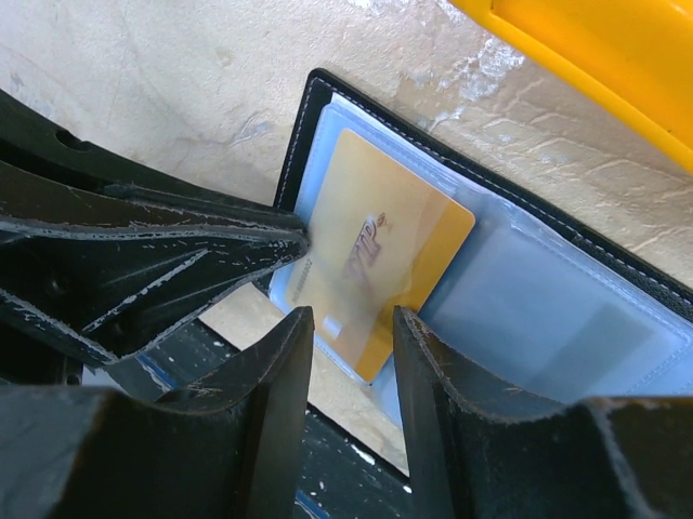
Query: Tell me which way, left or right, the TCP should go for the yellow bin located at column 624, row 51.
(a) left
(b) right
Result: b
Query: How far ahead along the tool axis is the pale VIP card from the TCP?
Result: 22 mm
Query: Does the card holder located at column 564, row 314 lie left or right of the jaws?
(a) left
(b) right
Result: b
